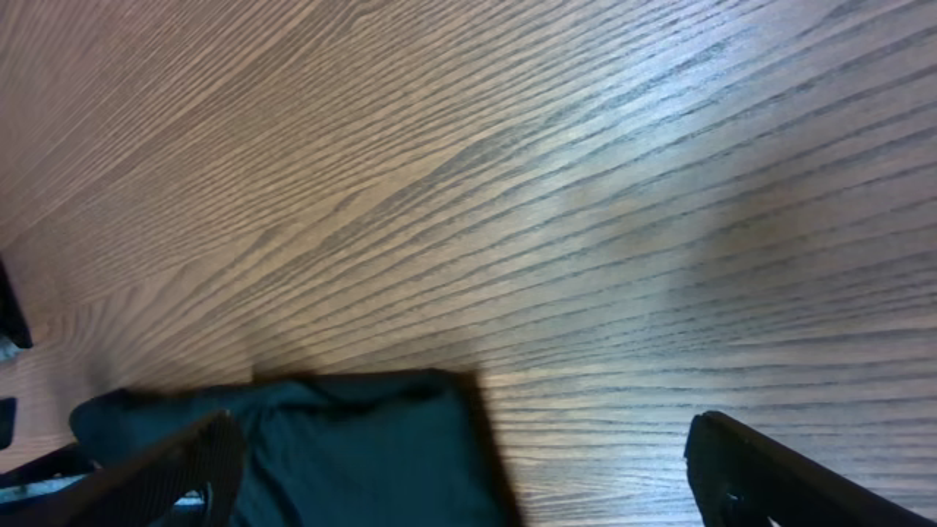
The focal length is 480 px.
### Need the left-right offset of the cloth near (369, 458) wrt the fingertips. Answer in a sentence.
It's 6.0 cm to the left.

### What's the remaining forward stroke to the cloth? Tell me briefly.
14.4 cm in the pointing direction.

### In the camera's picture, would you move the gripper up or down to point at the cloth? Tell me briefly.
Should be down.

